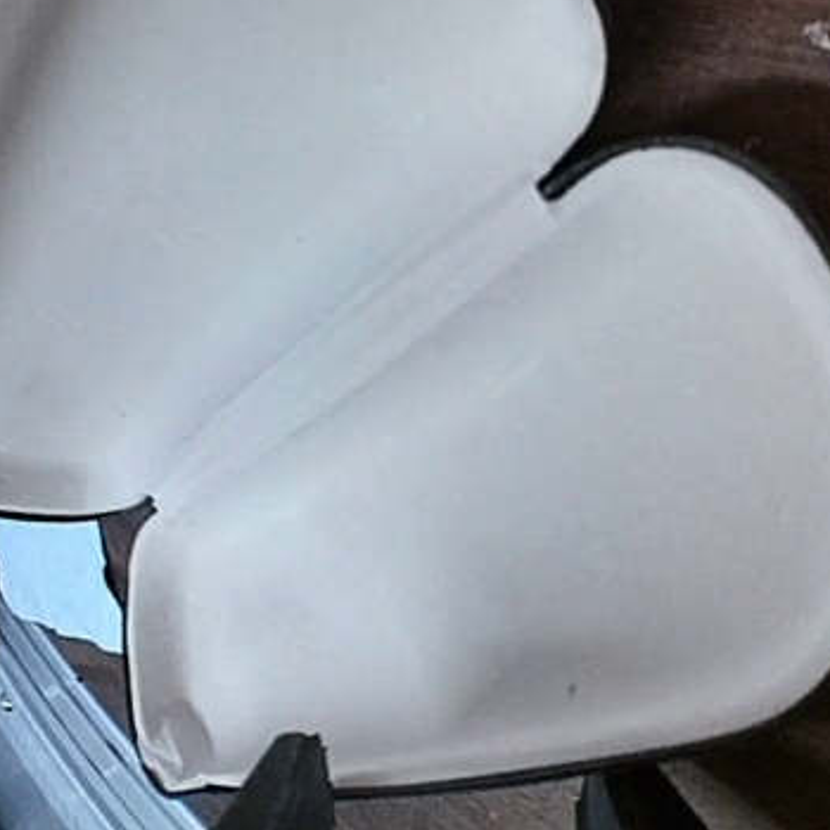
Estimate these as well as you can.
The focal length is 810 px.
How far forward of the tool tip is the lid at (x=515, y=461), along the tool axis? Moving straight along its axis, the tool tip reaches the level of the lid at (x=515, y=461) after 0.020 metres.
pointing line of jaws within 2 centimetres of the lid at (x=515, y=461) no
